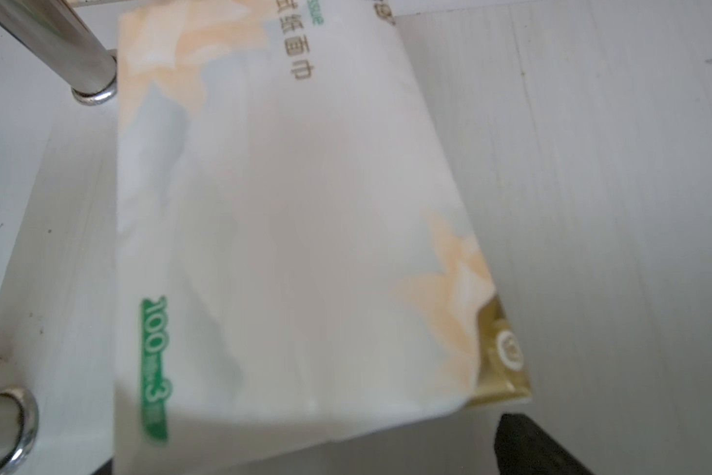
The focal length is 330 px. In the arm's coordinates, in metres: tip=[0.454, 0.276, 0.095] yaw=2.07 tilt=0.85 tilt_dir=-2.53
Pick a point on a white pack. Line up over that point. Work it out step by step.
White pack: pixel (288, 220)
Where the gripper would land: (340, 432)
Offset right in the picture ≈ -0.006 m
Offset up in the picture ≈ 0.049 m
Picture right, in the arm's axes = (cos(yaw), sin(yaw)) = (cos(2.07), sin(2.07)) = (-0.479, 0.878)
Picture up, in the arm's axes = (-sin(yaw), cos(yaw)) = (-0.878, -0.479)
Move = offset right × picture right + offset up × picture up = -0.006 × (-0.479, 0.878) + 0.049 × (-0.878, -0.479) = (-0.040, -0.029) m
New position = tip + move = (0.454, 0.276) + (-0.040, -0.029) = (0.414, 0.247) m
Distance to move = √((-0.040)² + (-0.029)²) = 0.049 m
Lined up before the move (within 0.02 m)? 0.049 ≥ 0.02, so no
